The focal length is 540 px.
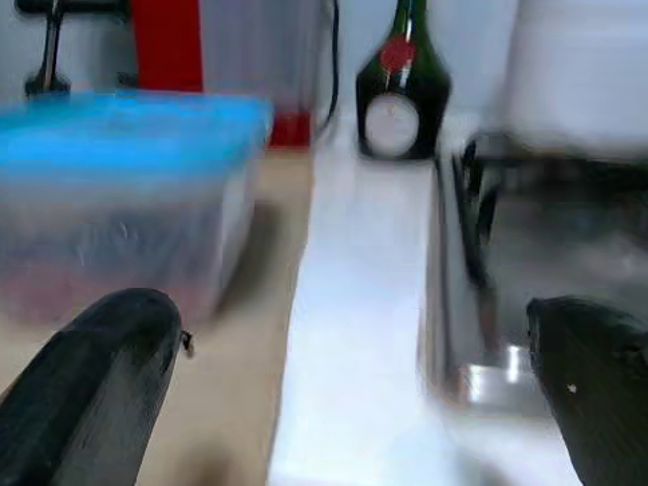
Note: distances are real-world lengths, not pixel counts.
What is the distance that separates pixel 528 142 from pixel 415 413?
325mm

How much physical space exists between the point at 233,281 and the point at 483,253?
12.2 cm

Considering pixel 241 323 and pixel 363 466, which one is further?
pixel 241 323

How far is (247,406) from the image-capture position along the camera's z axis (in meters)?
0.17

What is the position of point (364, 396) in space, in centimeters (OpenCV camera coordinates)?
(1.4, 5.2, 18.2)

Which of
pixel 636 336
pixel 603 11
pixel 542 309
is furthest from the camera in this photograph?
pixel 603 11

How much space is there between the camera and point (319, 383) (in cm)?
18.8

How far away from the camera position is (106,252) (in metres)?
0.20

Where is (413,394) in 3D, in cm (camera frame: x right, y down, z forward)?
(3.0, 5.2, 18.4)

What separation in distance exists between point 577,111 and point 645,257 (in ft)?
0.54

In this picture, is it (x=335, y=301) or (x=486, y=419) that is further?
(x=335, y=301)

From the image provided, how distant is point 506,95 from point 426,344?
1.045 ft

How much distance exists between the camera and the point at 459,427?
0.17 m

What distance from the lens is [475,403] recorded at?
0.576 ft

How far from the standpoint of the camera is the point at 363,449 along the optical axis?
0.524 feet

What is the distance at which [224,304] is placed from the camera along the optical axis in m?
0.23

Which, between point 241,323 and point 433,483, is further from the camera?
point 241,323

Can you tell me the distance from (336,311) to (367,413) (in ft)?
0.22

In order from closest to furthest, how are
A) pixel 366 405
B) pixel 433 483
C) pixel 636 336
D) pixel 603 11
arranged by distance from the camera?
pixel 636 336, pixel 433 483, pixel 366 405, pixel 603 11

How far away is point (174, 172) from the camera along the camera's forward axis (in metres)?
0.18

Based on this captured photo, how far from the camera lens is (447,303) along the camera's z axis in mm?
221

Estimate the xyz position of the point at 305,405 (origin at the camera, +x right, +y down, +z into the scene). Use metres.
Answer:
(-0.006, 0.054, 0.177)
